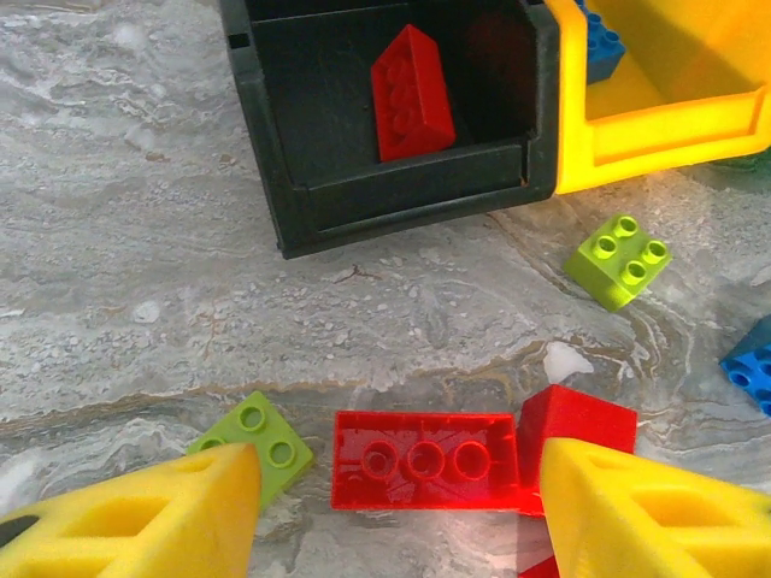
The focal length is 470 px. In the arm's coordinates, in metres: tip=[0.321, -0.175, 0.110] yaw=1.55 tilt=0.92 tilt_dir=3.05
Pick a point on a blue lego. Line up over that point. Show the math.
Blue lego: at (606, 47)
Going straight down, the gripper lands at: (376, 493)
Offset right in the image ≈ 0.121 m
Offset up in the image ≈ 0.226 m
Image right, in the arm's axes = (cos(yaw), sin(yaw)) = (cos(1.55), sin(1.55)) = (0.021, 1.000)
Image up, in the arm's axes = (-sin(yaw), cos(yaw)) = (-1.000, 0.021)
Move = offset right · image right + offset up · image up = 0.121 · (0.021, 1.000) + 0.226 · (-1.000, 0.021) = (-0.223, 0.126) m
Goal = tip + move = (0.321, -0.175) + (-0.223, 0.126) = (0.098, -0.049) m
Distance to move = √((-0.223)² + 0.126²) = 0.256 m
Lined up before moving (within 0.02 m)? 0.256 ≥ 0.02, so no
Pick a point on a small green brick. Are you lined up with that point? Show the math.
Small green brick: at (619, 259)
Going straight down, the gripper lands at: (376, 493)
Offset right in the image ≈ 0.104 m
Offset up in the image ≈ 0.095 m
Image right, in the arm's axes = (cos(yaw), sin(yaw)) = (cos(1.55), sin(1.55)) = (0.021, 1.000)
Image up, in the arm's axes = (-sin(yaw), cos(yaw)) = (-1.000, 0.021)
Move = offset right · image right + offset up · image up = 0.104 · (0.021, 1.000) + 0.095 · (-1.000, 0.021) = (-0.093, 0.106) m
Goal = tip + move = (0.321, -0.175) + (-0.093, 0.106) = (0.228, -0.069) m
Distance to move = √((-0.093)² + 0.106²) = 0.141 m
Lined up (within 0.02 m)? 0.141 ≥ 0.02, so no
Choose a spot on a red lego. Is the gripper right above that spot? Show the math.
Red lego: at (413, 117)
Going straight down, the gripper lands at: (376, 493)
Offset right in the image ≈ 0.014 m
Offset up in the image ≈ 0.159 m
Image right, in the arm's axes = (cos(yaw), sin(yaw)) = (cos(1.55), sin(1.55)) = (0.021, 1.000)
Image up, in the arm's axes = (-sin(yaw), cos(yaw)) = (-1.000, 0.021)
Move = offset right · image right + offset up · image up = 0.014 · (0.021, 1.000) + 0.159 · (-1.000, 0.021) = (-0.159, 0.017) m
Goal = tip + move = (0.321, -0.175) + (-0.159, 0.017) = (0.162, -0.158) m
Distance to move = √((-0.159)² + 0.017²) = 0.160 m
Lined up (within 0.02 m)? 0.160 ≥ 0.02, so no
